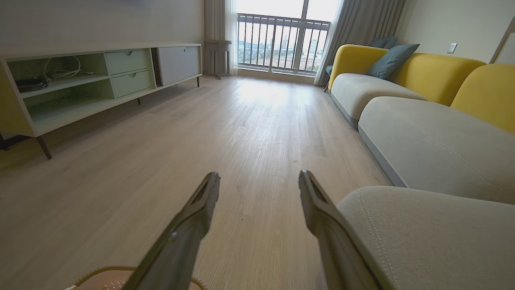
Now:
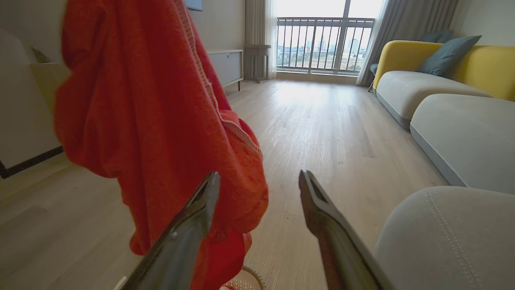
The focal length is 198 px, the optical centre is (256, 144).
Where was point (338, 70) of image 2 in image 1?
[297, 70]
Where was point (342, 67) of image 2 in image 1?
[301, 66]
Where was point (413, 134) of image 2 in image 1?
[361, 133]
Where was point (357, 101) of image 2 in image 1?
[313, 101]
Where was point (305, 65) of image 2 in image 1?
[266, 63]
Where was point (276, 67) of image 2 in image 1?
[237, 64]
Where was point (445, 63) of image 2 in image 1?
[389, 68]
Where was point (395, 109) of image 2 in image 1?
[346, 110]
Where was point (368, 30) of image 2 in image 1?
[324, 32]
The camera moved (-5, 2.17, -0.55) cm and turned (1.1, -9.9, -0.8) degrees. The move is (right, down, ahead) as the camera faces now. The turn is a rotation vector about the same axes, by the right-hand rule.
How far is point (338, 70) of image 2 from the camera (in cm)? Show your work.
In image 1: (297, 70)
Lens distortion: small
With the camera's turn undone = (297, 70) rotated by (-1.1, 9.9, 0.8) degrees = (335, 71)
Disparity in x = 335 - 338 = -3 px, too small to triangulate
Depth ≈ 357.3 cm
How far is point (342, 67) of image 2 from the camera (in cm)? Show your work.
In image 1: (301, 66)
Lens distortion: small
With the camera's turn undone = (301, 66) rotated by (-1.1, 9.9, 0.8) degrees = (339, 67)
Disparity in x = 339 - 342 = -3 px, too small to triangulate
Depth ≈ 355.9 cm
